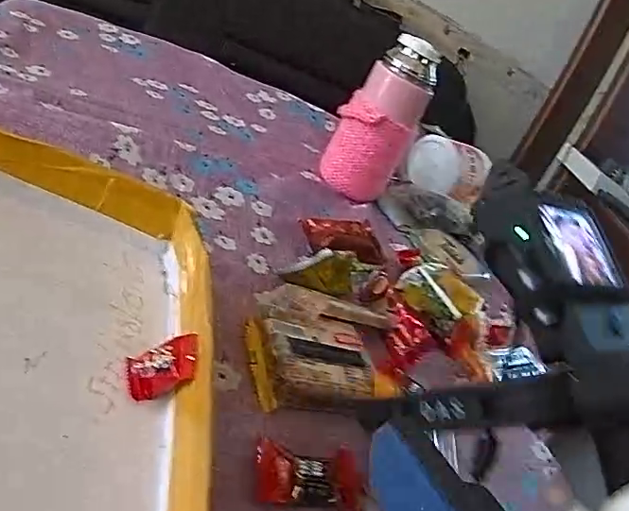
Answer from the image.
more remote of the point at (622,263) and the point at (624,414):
The point at (622,263).
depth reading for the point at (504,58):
1935 mm.
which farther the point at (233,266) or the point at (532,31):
The point at (532,31).
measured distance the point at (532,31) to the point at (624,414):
2024 mm.
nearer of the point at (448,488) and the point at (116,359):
The point at (448,488).
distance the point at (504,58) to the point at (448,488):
2092 mm.
